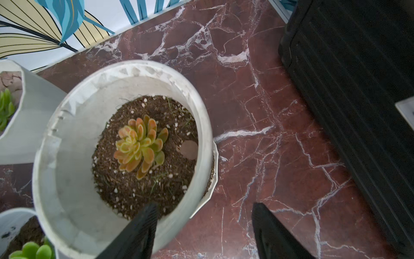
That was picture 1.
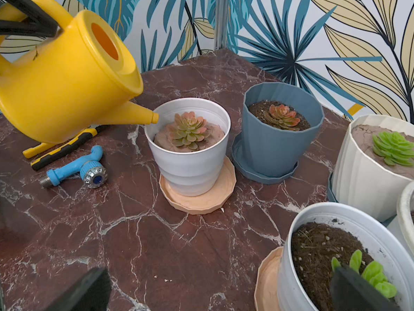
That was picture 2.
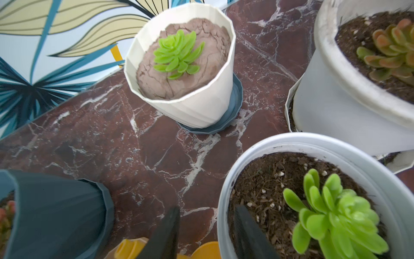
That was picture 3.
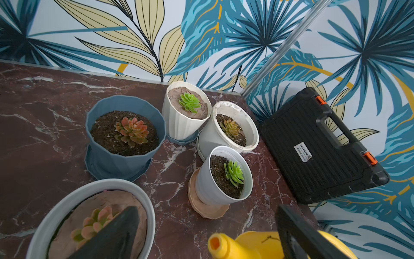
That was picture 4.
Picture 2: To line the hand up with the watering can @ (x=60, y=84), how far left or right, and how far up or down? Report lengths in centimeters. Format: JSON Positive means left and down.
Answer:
{"left_cm": 16.0, "down_cm": -3.4}
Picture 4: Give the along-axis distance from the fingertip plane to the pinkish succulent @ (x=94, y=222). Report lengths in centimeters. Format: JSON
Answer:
{"result_cm": 5.3}
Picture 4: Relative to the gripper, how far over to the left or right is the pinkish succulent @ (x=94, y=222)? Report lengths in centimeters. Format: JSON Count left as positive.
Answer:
{"left_cm": 14.5}
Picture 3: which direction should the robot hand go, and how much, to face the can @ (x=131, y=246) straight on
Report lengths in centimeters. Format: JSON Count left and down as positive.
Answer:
{"left_cm": 7.3, "down_cm": 7.1}
